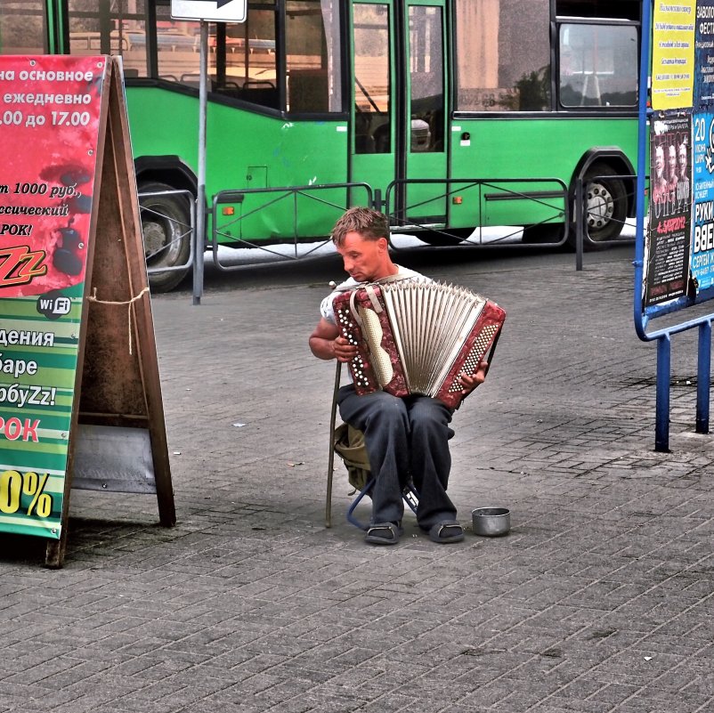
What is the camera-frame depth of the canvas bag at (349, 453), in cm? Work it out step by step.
Opposite edges: (344, 423), (358, 490)
Actual size across the line of sight ≈ 28.9 cm
Size in pixels = √((358 - 344)² + (490 - 423)²) = 68 px
Focal length ≈ 2680 px
Depth = focal length × actual size / size in pixels = 2680 × 28.9 / 68 = 1139.0 cm
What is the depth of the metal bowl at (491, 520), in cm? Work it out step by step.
Opposite edges: (471, 522), (511, 522)
Actual size across the line of sight ≈ 15.8 cm
Size in pixels = 511 - 471 = 40 px
Depth = focal length × actual size / size in pixels = 2680 × 15.8 / 40 = 1058.6 cm
